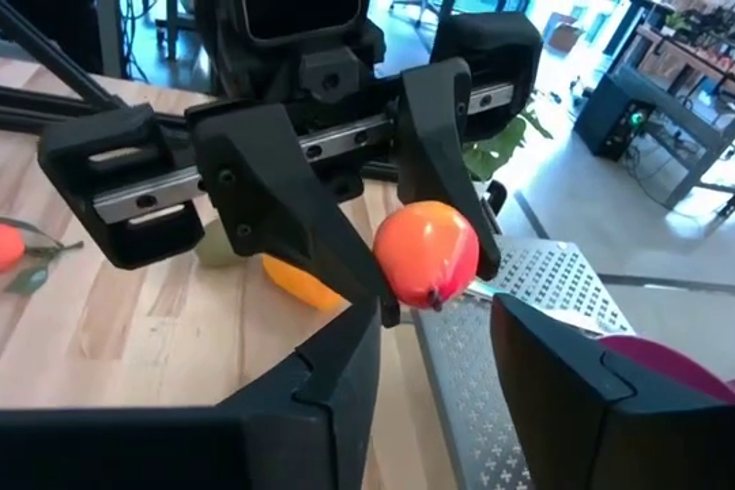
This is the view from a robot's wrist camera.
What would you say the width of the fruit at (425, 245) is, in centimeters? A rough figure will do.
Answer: Approx. 3 centimeters.
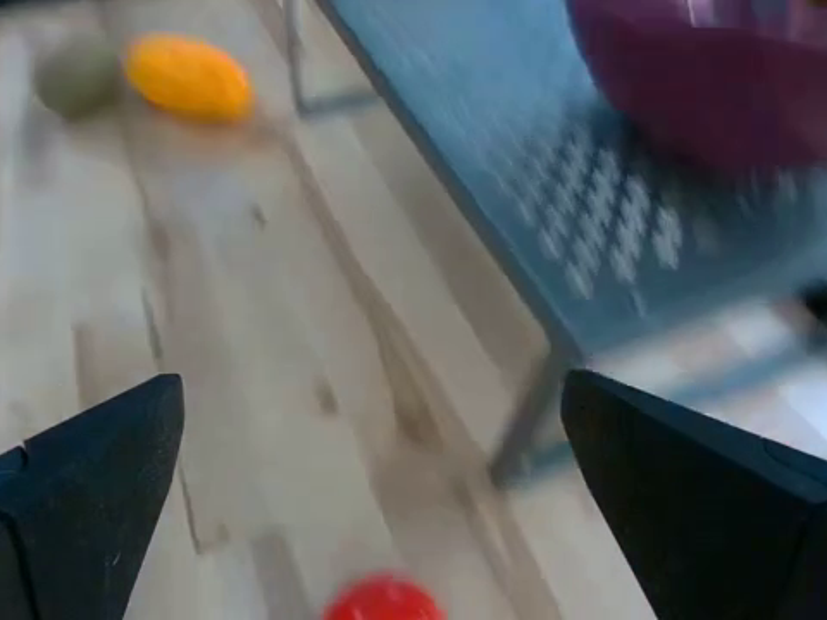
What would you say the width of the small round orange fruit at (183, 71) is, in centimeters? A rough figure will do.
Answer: Approx. 5 centimeters.
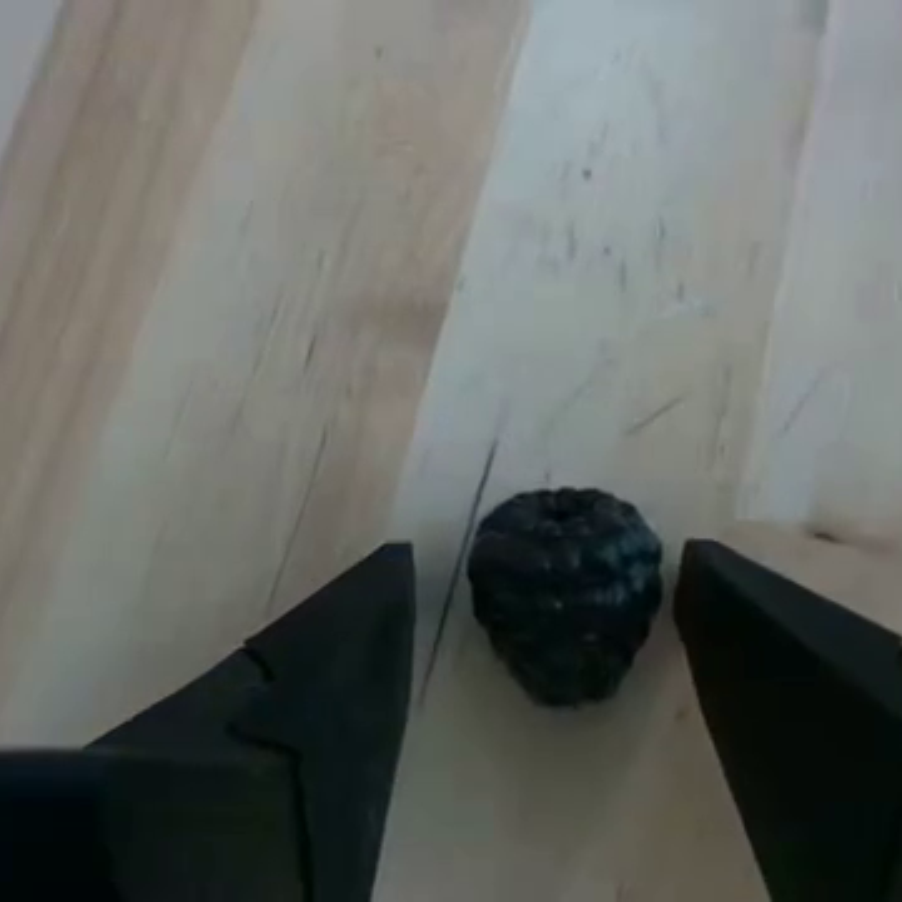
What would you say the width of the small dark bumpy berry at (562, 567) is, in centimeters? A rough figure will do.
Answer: Approx. 2 centimeters.
